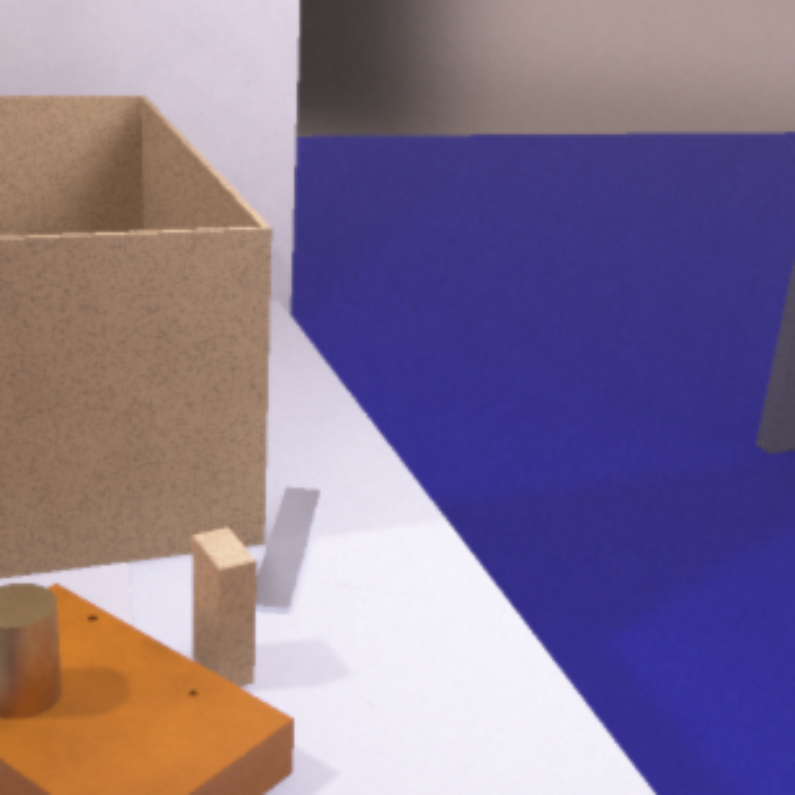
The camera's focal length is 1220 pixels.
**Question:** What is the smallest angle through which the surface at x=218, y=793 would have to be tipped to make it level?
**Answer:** About 89 degrees

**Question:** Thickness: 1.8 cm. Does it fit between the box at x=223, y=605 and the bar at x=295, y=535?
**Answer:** Yes

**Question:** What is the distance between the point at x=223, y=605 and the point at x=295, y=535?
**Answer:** About 16.3 cm

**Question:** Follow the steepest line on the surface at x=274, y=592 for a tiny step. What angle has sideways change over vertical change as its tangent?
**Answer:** About 89 degrees

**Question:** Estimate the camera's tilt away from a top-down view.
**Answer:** About 66 degrees

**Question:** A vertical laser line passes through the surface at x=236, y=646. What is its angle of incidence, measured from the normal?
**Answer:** About 90 degrees

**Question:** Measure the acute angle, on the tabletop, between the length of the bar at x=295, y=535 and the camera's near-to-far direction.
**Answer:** About 2 degrees

